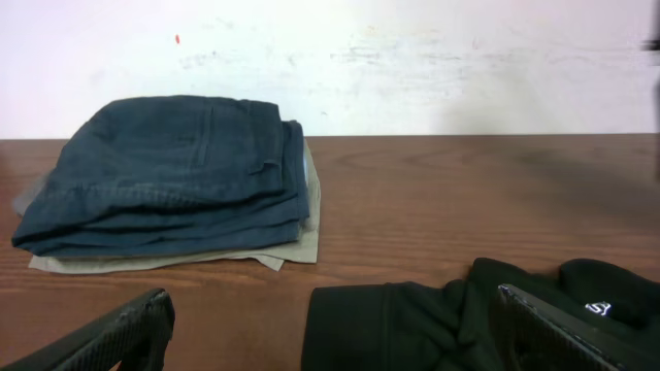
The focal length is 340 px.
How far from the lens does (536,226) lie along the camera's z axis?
0.397m

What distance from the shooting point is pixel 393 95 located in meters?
0.580

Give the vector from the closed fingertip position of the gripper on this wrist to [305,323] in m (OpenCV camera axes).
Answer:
(-0.021, 0.081, 0.185)

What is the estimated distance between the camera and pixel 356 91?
573mm

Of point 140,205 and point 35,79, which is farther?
point 35,79

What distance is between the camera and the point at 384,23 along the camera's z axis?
52.3 cm

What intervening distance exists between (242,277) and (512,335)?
0.906 feet

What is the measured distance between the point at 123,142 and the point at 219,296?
22.1 centimetres

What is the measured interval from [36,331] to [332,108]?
0.471 metres

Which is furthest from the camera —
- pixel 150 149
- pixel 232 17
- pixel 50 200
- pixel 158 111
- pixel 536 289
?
pixel 232 17

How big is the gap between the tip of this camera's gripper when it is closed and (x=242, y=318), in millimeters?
217

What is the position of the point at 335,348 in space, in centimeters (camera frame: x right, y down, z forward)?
(0.2, 12.6, 25.9)

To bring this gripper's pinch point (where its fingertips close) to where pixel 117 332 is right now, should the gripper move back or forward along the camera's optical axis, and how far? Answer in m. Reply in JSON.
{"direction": "back", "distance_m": 0.026}

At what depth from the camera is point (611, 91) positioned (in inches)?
23.50

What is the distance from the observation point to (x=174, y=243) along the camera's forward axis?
1.019 ft

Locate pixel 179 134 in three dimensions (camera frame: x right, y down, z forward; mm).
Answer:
(-191, -64, 417)

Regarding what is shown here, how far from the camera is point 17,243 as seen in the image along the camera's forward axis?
26.6 centimetres

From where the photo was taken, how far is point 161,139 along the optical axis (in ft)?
1.330

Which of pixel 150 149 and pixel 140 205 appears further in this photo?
pixel 150 149

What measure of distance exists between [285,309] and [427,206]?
0.227m

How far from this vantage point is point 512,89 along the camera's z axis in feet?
1.920

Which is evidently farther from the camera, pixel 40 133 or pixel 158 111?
pixel 40 133

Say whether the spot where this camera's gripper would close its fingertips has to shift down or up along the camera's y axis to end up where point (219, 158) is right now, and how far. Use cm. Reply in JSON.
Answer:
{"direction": "up", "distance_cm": 6.5}

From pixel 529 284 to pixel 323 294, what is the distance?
19.2 centimetres

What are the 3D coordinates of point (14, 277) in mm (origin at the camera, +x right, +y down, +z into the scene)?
(-302, 88, 316)

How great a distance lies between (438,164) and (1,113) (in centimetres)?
73.3

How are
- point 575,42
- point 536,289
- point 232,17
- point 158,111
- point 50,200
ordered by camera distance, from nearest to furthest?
point 50,200 → point 536,289 → point 158,111 → point 232,17 → point 575,42
